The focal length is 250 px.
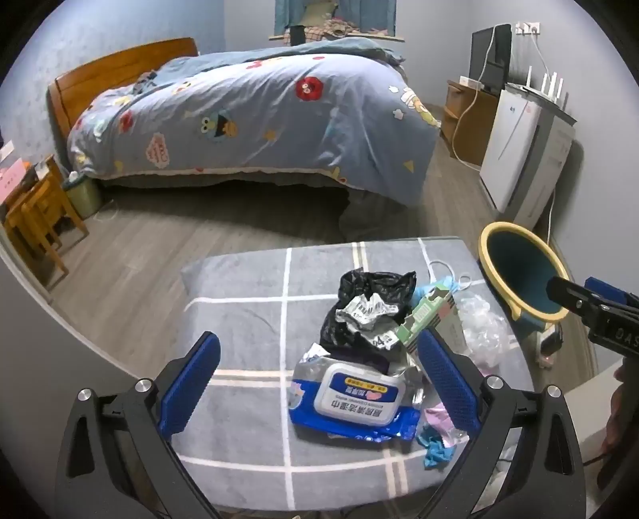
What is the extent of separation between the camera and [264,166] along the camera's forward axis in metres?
0.69

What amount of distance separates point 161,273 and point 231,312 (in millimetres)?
521

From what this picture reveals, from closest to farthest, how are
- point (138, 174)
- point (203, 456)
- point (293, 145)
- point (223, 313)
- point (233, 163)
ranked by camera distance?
point (203, 456), point (223, 313), point (293, 145), point (233, 163), point (138, 174)

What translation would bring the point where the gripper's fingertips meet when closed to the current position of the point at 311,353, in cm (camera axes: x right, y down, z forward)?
(-0.9, 6.6, 13.5)

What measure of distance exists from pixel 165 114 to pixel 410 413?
1073 mm

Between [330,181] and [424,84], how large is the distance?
105.23 inches

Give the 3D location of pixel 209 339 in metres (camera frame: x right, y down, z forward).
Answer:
(-0.047, 0.033, 0.095)

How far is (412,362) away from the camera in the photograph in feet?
0.88

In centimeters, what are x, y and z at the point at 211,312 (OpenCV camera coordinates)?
(-16.7, 7.5, 34.6)

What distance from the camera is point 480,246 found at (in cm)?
39.4

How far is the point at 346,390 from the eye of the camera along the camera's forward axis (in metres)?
0.23

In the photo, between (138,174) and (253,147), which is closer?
(253,147)

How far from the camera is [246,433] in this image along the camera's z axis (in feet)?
0.77

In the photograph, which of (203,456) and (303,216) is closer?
(203,456)

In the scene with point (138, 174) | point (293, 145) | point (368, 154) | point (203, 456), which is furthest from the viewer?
point (138, 174)

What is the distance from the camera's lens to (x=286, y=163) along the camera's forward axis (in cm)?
67.0

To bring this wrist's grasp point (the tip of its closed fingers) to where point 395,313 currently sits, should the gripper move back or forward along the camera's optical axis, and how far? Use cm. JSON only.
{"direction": "forward", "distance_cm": 13.4}

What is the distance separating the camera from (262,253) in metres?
0.43

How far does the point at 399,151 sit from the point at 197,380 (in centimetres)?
62.8

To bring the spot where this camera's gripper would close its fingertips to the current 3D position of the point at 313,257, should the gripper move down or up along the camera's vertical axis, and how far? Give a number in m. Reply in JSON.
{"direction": "up", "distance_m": 0.046}

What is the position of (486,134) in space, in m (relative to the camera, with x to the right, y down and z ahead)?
(1.017, -0.788, 1.095)

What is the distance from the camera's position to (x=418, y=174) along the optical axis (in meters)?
0.58

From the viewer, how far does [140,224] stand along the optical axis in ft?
2.87

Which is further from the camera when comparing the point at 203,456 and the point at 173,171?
the point at 173,171

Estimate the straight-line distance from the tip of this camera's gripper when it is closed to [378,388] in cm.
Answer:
16.0

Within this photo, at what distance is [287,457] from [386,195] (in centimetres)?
63.0

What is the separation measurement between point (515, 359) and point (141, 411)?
43.6 centimetres
